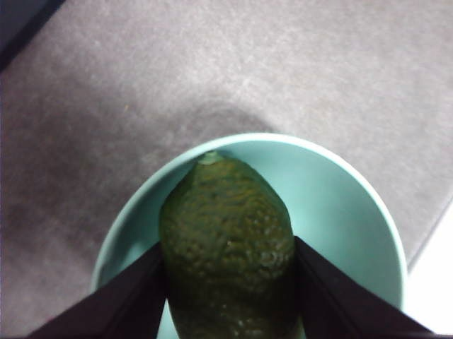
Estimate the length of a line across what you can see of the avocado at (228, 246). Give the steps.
True size ~ 4.4 cm
Edge pixels: (163, 252), (294, 241)
Size in pixels = sqrt((294 - 163)**2 + (252 - 241)**2) = 131 px
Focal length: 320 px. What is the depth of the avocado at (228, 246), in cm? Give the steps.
Distance = focal length * true size / size in pixels = 320 * 4.4 / 131 = 10.7 cm
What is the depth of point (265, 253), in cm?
10.0
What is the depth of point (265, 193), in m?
0.110
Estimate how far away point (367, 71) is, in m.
0.196
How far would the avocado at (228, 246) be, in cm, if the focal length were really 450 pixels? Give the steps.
Distance = focal length * true size / size in pixels = 450 * 4.4 / 131 = 15.1 cm
